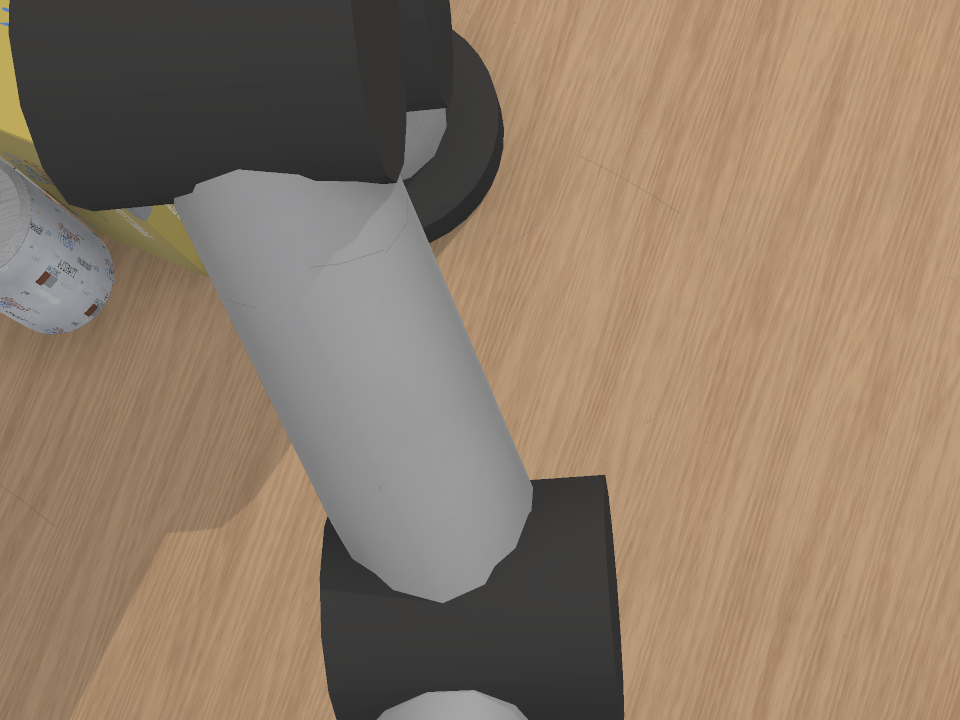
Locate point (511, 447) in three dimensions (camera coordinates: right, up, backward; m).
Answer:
(0.012, -0.034, -0.587)

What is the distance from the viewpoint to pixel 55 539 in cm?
83.3

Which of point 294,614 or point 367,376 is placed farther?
point 294,614

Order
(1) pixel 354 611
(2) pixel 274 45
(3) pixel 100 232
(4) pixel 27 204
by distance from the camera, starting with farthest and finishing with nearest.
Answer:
(3) pixel 100 232
(4) pixel 27 204
(1) pixel 354 611
(2) pixel 274 45

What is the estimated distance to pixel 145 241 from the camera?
0.82 metres

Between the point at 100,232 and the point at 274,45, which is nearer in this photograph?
the point at 274,45

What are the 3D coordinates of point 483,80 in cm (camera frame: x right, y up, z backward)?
(0.2, 15.3, -82.2)

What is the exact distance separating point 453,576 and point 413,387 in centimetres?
7.8

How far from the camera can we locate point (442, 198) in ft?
2.66

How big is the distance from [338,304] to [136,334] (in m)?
0.36

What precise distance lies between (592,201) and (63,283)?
0.953 feet

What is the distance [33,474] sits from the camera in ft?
2.77

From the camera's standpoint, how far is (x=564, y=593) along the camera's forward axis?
567mm

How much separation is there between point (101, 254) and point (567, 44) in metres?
0.29

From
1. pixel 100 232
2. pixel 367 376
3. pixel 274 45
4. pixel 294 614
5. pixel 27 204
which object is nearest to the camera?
pixel 274 45

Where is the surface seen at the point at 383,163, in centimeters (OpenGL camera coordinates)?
(-3.2, 6.6, -50.3)

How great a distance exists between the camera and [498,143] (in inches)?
32.60

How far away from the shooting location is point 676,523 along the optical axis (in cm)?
79.1

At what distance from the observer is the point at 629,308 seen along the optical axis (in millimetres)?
820

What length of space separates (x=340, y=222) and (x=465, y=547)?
0.13 m

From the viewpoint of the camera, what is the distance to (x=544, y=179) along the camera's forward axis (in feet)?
2.76

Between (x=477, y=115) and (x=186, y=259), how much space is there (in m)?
0.18

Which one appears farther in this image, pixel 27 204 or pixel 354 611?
pixel 27 204
